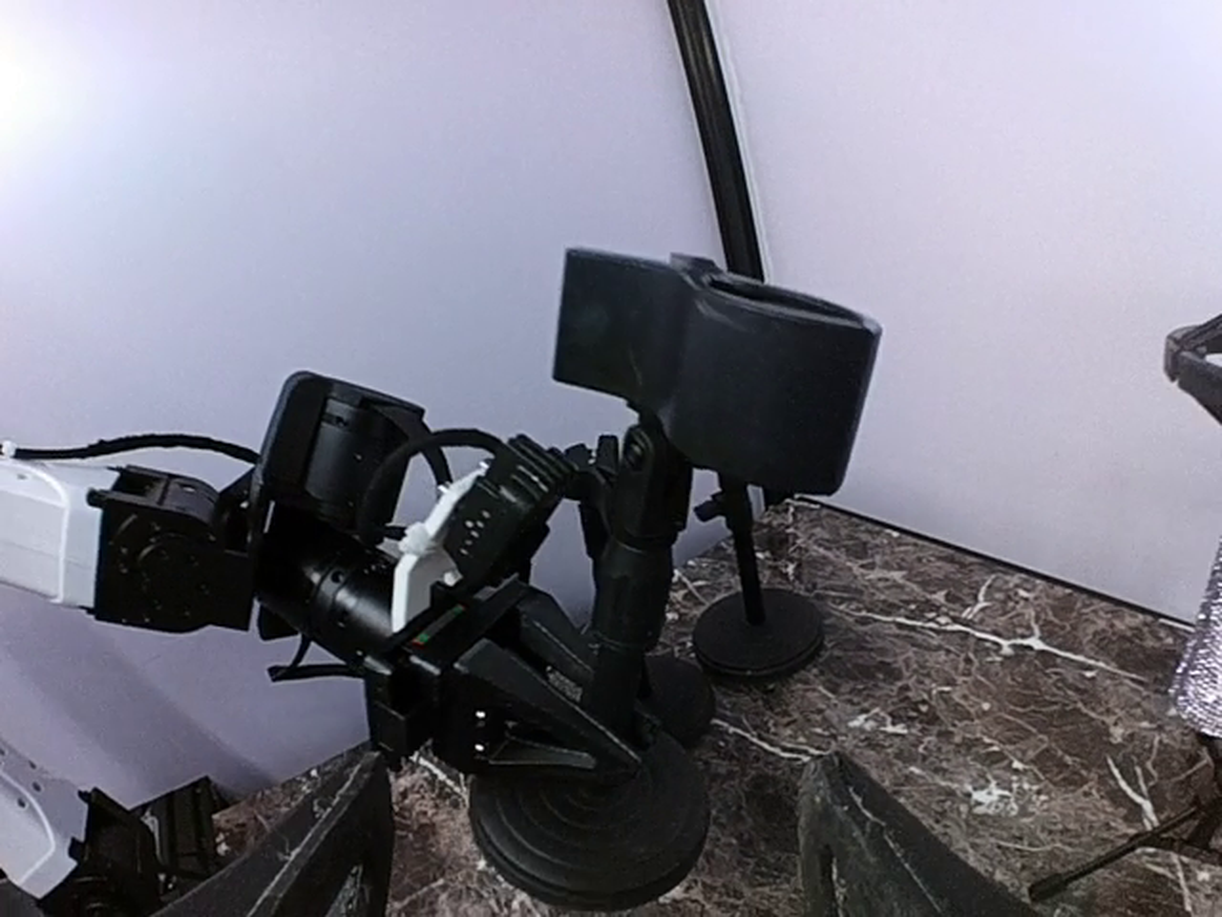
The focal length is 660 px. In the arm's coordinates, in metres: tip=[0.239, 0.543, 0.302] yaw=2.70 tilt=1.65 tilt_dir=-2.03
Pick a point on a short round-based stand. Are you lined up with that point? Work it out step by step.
Short round-based stand: pixel (583, 845)
Going straight down, the gripper lands: below the image
Offset right in the image ≈ -0.036 m
Offset up in the image ≈ 0.096 m
Image right, in the arm's axes = (cos(yaw), sin(yaw)) = (cos(2.70), sin(2.70)) = (-0.904, 0.427)
Image up, in the arm's axes = (-sin(yaw), cos(yaw)) = (-0.427, -0.904)
Move = offset right × image right + offset up × image up = -0.036 × (-0.904, 0.427) + 0.096 × (-0.427, -0.904) = (-0.008, -0.102) m
New position = tip + move = (0.239, 0.543) + (-0.008, -0.102) = (0.231, 0.441) m
Length of the move = √((-0.008)² + (-0.102)²) = 0.102 m
Lined up (within 0.02 m)? 0.102 ≥ 0.02, so no
